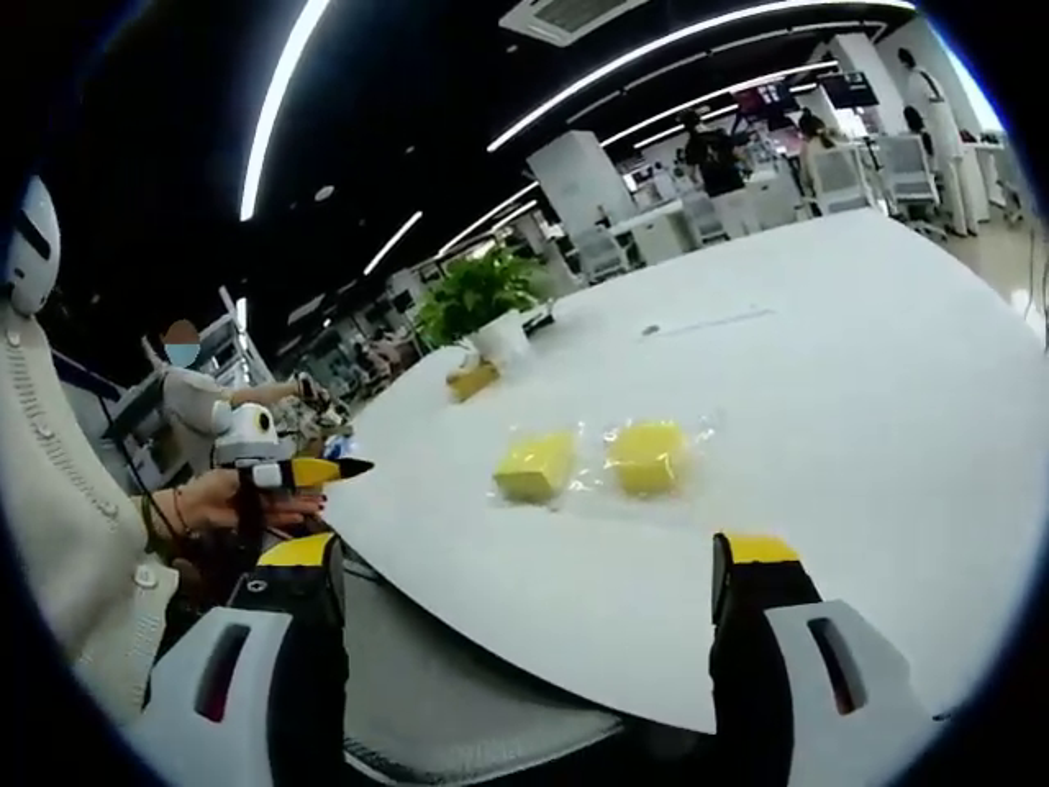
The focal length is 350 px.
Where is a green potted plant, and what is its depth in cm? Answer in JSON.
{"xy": [476, 304], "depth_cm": 84.4}
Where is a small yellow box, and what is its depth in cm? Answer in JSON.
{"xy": [533, 471], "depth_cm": 39.1}
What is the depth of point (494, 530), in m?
0.395
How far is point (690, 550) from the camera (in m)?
0.236
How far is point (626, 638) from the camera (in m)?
0.198
